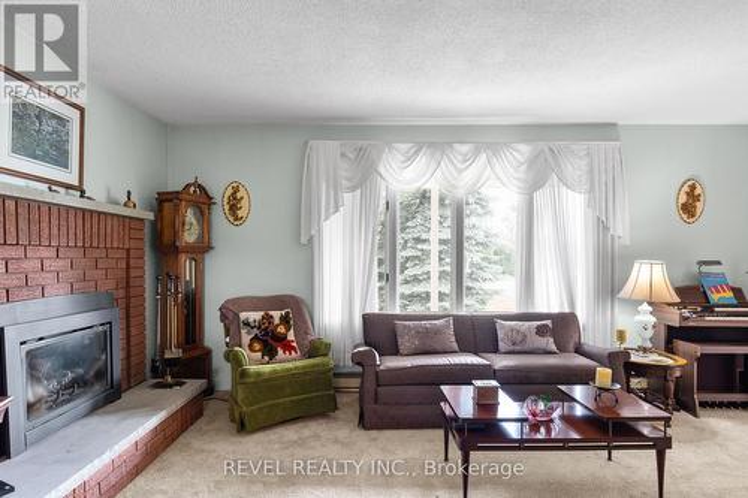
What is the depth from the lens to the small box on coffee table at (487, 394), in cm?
264.1
